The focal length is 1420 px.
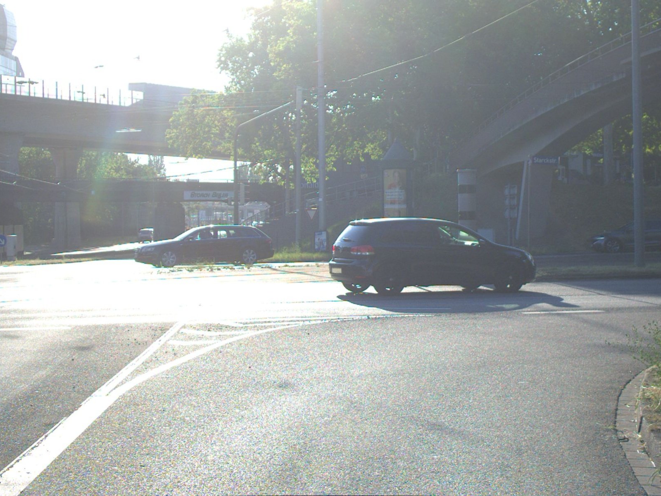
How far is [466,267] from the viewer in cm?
2712

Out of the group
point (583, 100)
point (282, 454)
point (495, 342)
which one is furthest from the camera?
point (583, 100)

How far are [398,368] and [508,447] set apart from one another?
15.8ft

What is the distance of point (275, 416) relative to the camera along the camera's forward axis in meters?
11.0

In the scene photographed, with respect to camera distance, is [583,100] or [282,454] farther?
[583,100]

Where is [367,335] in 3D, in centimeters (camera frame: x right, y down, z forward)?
(47, 113, 1835)

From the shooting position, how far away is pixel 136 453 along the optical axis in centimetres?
923

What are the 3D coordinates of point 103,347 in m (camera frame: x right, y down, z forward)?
(-2.70, 1.18, 16.90)

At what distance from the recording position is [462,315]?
21.8 metres

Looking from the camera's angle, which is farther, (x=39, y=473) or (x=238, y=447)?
(x=238, y=447)

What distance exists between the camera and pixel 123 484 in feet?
26.6

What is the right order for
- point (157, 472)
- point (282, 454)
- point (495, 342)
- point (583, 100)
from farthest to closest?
1. point (583, 100)
2. point (495, 342)
3. point (282, 454)
4. point (157, 472)

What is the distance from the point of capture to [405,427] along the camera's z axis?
1045 cm

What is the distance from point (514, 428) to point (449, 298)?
50.8 ft

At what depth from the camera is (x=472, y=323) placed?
19983mm

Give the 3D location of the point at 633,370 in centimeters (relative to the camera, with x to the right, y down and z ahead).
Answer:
(311, 125, 1450)

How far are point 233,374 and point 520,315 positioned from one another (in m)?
8.95

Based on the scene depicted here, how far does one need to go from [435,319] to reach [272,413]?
996 centimetres

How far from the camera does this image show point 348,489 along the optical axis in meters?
8.01

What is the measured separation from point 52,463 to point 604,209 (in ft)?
224

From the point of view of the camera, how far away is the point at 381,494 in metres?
7.88

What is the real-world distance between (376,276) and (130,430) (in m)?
16.6
